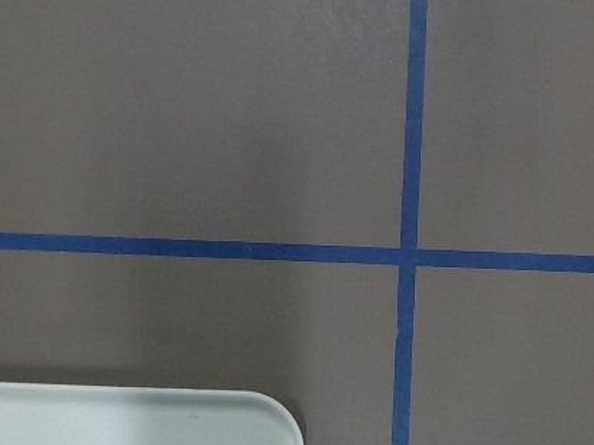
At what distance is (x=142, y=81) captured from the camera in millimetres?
409

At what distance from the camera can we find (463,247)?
0.383m

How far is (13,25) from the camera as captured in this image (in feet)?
1.374

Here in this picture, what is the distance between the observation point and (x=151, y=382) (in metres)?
0.392

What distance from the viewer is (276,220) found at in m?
0.394

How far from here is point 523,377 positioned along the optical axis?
0.373m

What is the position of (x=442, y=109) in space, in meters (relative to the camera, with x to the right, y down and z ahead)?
(0.086, -0.067, 0.391)

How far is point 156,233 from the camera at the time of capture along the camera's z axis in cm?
40.0

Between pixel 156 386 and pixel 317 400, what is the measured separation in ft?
0.307

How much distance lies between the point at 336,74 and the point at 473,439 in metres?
0.229

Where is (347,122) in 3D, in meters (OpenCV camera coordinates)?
(0.030, -0.059, 0.395)

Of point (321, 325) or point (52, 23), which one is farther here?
point (52, 23)

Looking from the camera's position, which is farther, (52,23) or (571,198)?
(52,23)

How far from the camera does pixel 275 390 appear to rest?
38.5 cm

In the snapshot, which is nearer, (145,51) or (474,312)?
(474,312)

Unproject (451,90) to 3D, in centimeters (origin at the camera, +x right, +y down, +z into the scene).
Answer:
(9.1, -7.8, 39.1)

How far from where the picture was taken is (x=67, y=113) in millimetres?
411

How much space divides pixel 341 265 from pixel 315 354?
0.178ft

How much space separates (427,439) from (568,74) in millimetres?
230

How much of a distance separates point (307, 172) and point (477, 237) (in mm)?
107
